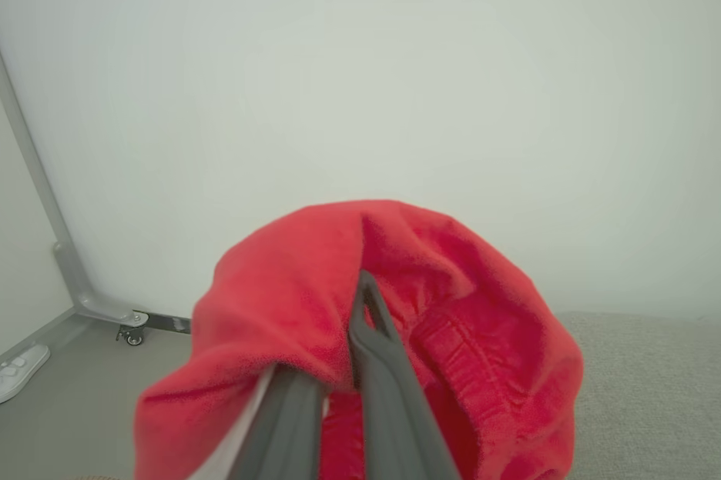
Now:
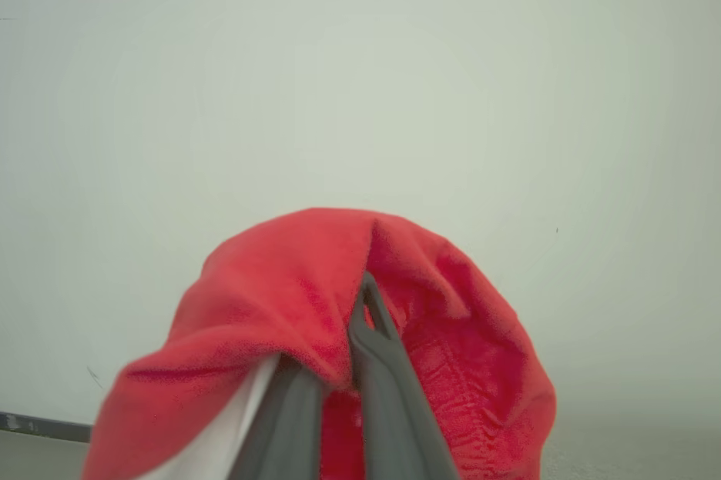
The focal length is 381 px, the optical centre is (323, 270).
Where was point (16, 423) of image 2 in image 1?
[181, 325]
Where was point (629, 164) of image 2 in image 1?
out of view
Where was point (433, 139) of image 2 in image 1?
out of view
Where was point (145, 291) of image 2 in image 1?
[285, 196]
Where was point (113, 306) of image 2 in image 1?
[254, 214]
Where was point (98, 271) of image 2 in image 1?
[237, 179]
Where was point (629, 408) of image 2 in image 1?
out of view
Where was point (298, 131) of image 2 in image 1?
out of view
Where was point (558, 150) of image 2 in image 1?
out of view
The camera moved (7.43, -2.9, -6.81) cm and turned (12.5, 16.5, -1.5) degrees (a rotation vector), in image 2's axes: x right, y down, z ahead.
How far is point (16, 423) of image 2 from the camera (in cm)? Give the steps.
In image 1: (181, 325)
Lens distortion: too large to triangulate
Depth ≈ 82.7 cm
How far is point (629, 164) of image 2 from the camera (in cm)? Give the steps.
In image 1: out of view, so can't triangulate
Depth ≈ 57.4 cm
